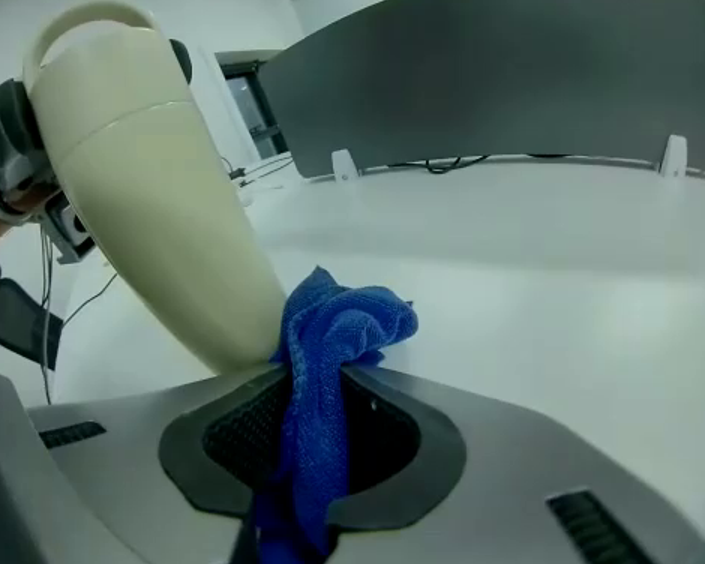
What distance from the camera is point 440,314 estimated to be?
149mm

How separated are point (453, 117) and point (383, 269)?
247mm

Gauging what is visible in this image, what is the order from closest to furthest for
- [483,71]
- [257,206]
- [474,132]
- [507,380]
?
1. [507,380]
2. [483,71]
3. [474,132]
4. [257,206]

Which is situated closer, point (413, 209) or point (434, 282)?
point (434, 282)

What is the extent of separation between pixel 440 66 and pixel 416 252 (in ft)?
0.823

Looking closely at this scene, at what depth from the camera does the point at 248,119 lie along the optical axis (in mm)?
1905

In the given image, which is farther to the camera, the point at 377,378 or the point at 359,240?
the point at 359,240

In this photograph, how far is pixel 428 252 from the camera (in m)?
0.195

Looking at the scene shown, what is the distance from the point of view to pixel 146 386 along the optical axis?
152mm

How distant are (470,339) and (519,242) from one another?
0.106 metres

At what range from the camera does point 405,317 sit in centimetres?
11.8

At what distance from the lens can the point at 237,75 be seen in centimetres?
158.8

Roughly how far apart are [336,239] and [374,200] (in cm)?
9.4

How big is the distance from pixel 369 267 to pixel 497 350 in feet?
0.385

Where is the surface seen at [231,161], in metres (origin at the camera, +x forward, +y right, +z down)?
(1.546, -0.990, -1.006)

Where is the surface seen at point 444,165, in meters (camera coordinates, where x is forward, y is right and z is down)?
(0.316, 0.147, -0.174)

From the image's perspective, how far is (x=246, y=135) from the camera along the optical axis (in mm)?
1603

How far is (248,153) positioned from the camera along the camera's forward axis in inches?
65.82

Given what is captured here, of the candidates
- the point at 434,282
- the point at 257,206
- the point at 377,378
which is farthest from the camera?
the point at 257,206

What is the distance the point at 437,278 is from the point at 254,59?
285.2 centimetres

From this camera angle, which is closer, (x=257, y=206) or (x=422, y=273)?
(x=422, y=273)

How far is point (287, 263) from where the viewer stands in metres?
0.243

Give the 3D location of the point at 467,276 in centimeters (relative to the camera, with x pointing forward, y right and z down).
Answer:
(16.5, 8.6, -0.3)
